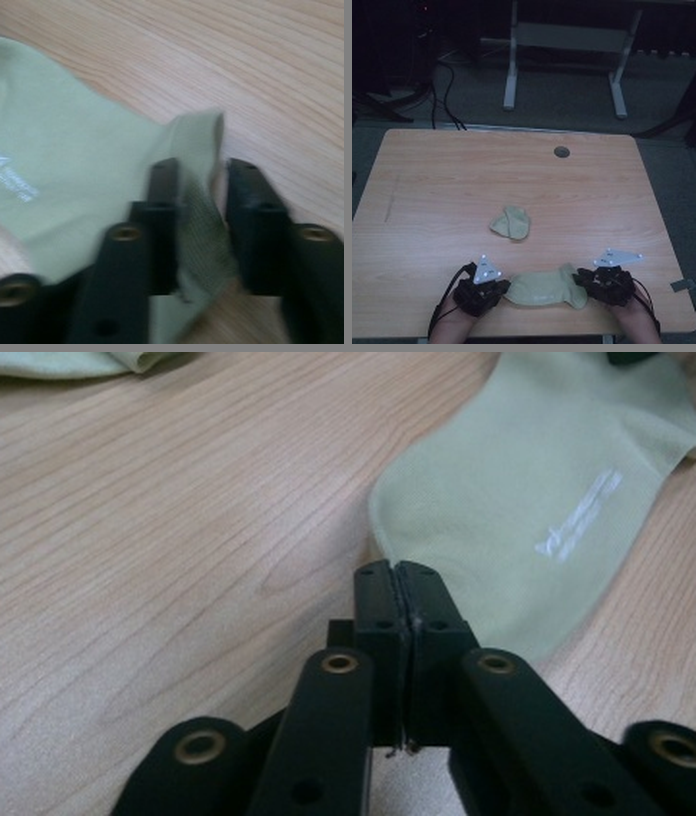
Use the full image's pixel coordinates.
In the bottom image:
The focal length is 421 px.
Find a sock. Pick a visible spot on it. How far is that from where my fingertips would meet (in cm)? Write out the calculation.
Where the fingertips would meet: at (389, 612), depth ≈ 11.4 cm
Sock: at (526, 488), depth ≈ 15.1 cm
Ahead = object depth − fingertip depth = 15.1 − 11.4 = 3.7 cm
Right of the fingertips ≈ 5.3 cm
Down from the fingertips ≈ -4.2 cm
Distance = √(ahead² + right² + down²) = √(3.7² + 5.3² + (-4.2)²) = 7.7 cm
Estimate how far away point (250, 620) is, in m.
0.12
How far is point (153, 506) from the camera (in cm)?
12.6
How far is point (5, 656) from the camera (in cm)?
10.1
